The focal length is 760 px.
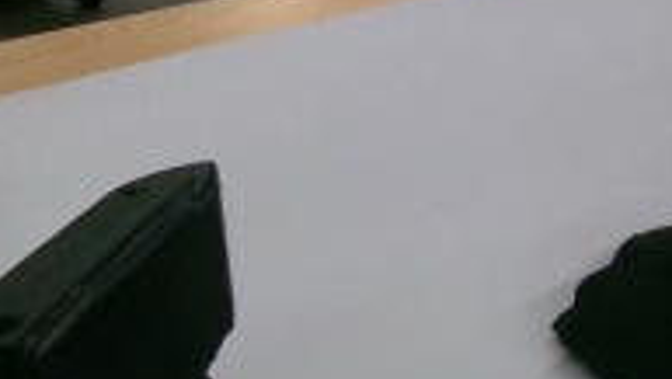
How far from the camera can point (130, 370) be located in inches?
3.03

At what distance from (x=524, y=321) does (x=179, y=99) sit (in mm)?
209

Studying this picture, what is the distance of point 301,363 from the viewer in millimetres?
263

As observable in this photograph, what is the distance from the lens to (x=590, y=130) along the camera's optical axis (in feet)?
1.17

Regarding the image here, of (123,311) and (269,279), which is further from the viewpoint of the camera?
(269,279)

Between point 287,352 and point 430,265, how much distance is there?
64 millimetres

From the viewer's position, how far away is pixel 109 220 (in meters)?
0.08

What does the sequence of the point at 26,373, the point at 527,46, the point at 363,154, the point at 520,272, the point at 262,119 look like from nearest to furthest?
1. the point at 26,373
2. the point at 520,272
3. the point at 363,154
4. the point at 262,119
5. the point at 527,46

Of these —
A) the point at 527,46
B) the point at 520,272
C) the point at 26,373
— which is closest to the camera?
the point at 26,373

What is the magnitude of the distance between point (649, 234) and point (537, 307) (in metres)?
0.05

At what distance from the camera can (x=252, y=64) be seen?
1.362ft

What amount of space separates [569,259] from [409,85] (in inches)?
5.62

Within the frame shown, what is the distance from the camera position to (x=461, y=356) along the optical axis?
260 mm

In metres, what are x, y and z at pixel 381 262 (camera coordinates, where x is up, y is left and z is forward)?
(-0.028, -0.018, 0.297)

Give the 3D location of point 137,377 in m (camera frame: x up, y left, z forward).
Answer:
(-0.018, 0.018, 0.078)

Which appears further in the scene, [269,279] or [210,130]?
[210,130]

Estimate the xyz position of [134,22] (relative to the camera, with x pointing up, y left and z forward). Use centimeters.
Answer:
(10.4, 12.2, 49.5)

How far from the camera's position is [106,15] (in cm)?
174.1

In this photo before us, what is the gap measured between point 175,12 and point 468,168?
0.25m

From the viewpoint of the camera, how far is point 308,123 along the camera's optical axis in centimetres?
37.0

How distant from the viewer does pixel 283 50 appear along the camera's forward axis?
42.5 centimetres

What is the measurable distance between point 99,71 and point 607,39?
11.46 inches
